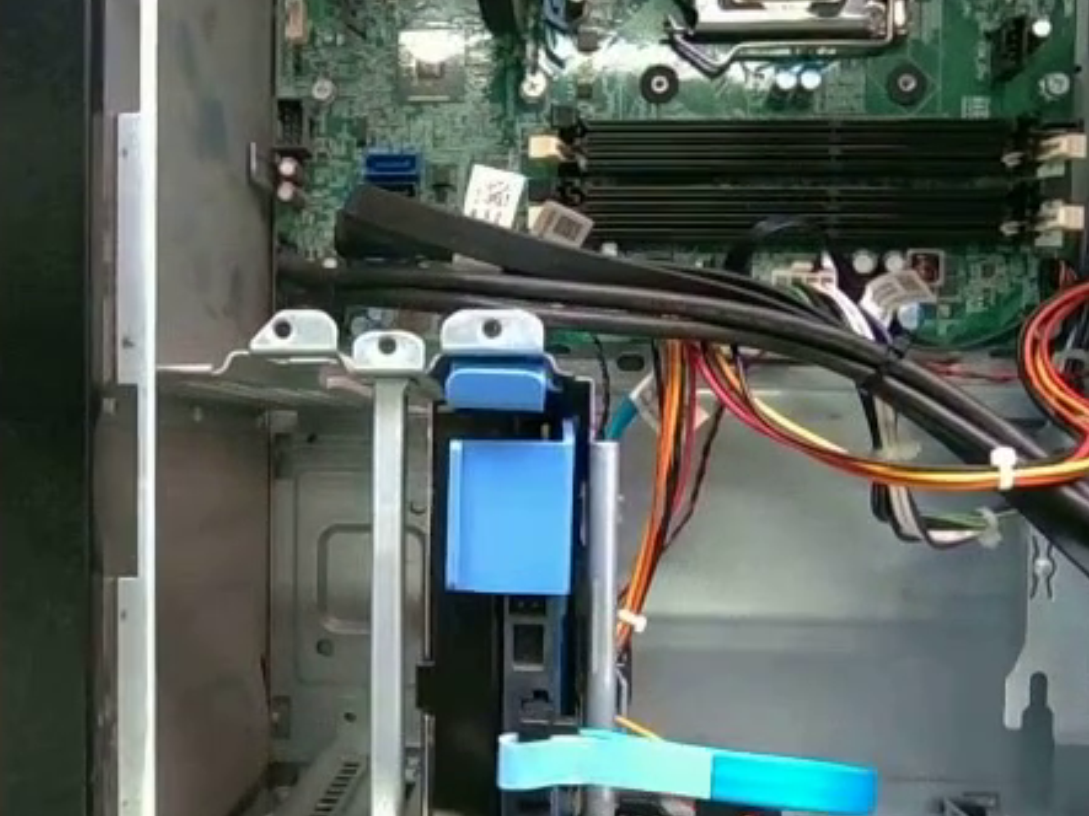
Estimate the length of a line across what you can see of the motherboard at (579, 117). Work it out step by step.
Actual size ≈ 24.4 cm
Opposite edges: (279, 117), (1073, 117)
Apparent size = 1073 - 279 = 794 px
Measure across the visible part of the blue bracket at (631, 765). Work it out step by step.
Actual size ≈ 6.6 cm
Opposite edges: (499, 756), (876, 783)
Apparent size = √((876 - 499)² + (783 - 756)²) = 378 px
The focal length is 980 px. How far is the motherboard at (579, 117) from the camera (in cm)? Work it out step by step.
Depth = focal length · actual size / apparent size = 980 · 24.4 / 794 = 30.1 cm
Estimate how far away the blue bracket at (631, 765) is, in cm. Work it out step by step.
Depth = focal length · actual size / apparent size = 980 · 6.6 / 378 = 17.1 cm
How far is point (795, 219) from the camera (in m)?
0.288
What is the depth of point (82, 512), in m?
0.154
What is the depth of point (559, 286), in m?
0.235
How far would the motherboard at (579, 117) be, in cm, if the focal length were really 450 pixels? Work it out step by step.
Depth = focal length · actual size / apparent size = 450 · 24.4 / 794 = 13.8 cm
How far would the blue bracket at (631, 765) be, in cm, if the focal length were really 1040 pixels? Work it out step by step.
Depth = focal length · actual size / apparent size = 1040 · 6.6 / 378 = 18.2 cm
